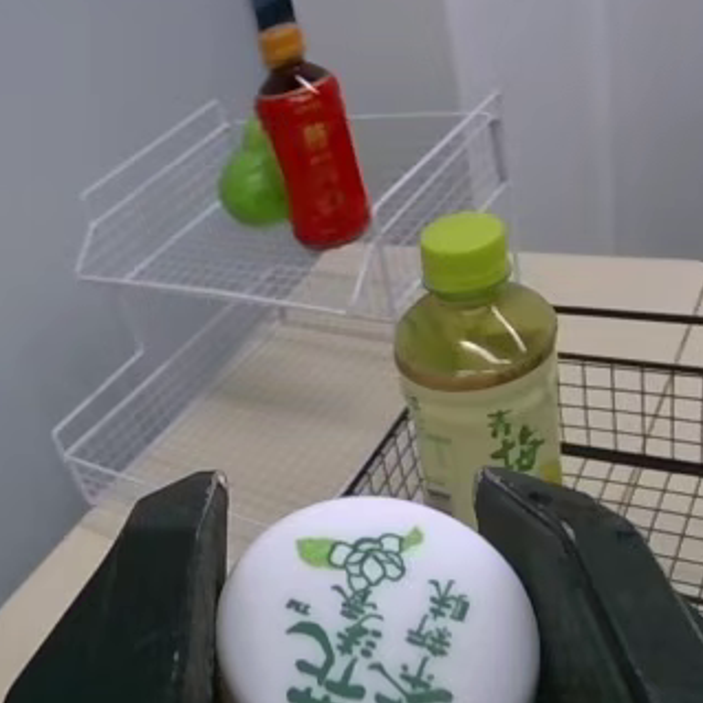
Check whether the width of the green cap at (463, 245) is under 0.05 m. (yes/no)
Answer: Yes
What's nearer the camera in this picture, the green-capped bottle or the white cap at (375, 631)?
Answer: The white cap
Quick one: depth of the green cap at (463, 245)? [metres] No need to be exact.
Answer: 0.29 m
